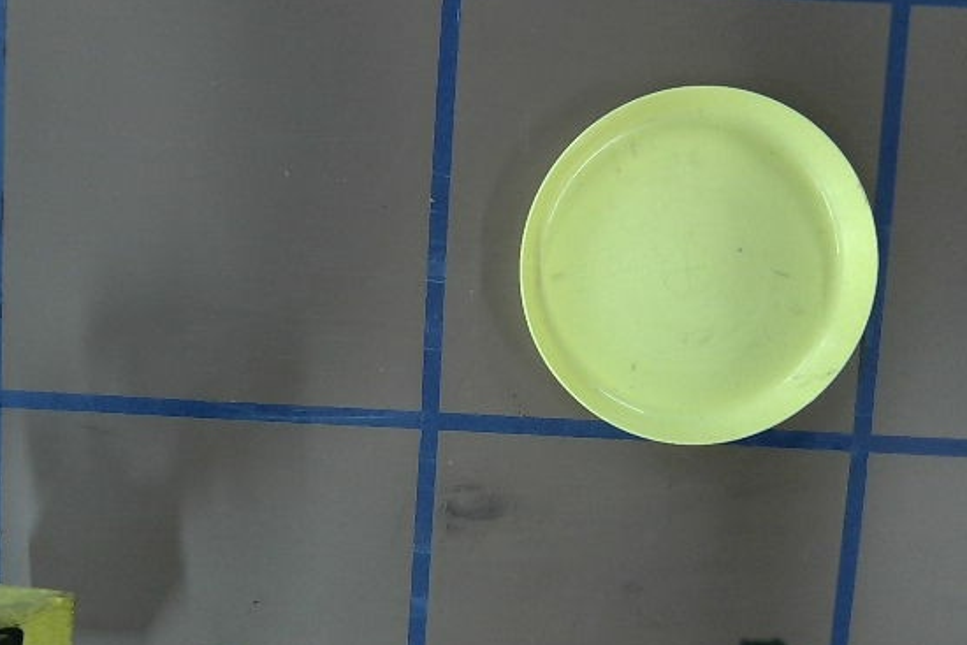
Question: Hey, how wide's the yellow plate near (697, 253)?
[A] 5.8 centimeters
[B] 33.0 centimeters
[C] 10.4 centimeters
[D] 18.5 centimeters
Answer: D

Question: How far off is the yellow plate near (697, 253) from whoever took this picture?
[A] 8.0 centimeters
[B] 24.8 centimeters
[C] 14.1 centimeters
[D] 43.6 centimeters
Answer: D

